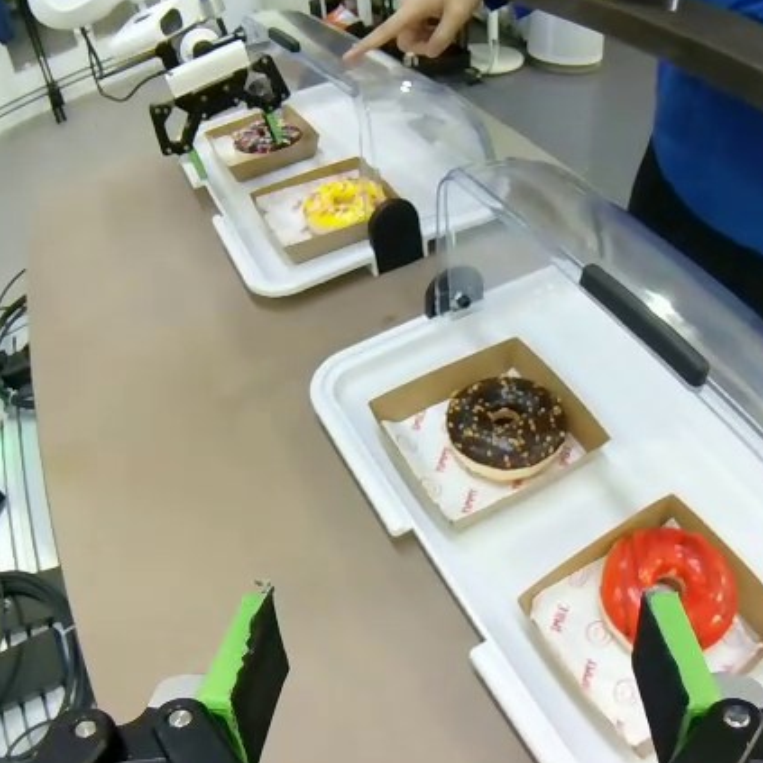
Operator: If the nut-topped chocolate donut @ <505, 421> started tipping sideways toward the red donut @ <679, 558>, which side of the nut-topped chocolate donut @ <505, 421>, left or right as the camera sees it, would need a brace?
Robot: right
Operator: Does the cardboard tray @ <246, 168> come before or after the image centre in a left-to-right scan?
Robot: before
Operator: To increase the gap between the red donut @ <679, 558> and the nut-topped chocolate donut @ <505, 421> by moving only the red donut @ <679, 558>, do I sweep it right or left in the image?
Robot: right
Operator: If a horizontal line sweeps up the photo from its bottom edge, which would it touch first, the nut-topped chocolate donut @ <505, 421> or the red donut @ <679, 558>?
Robot: the red donut
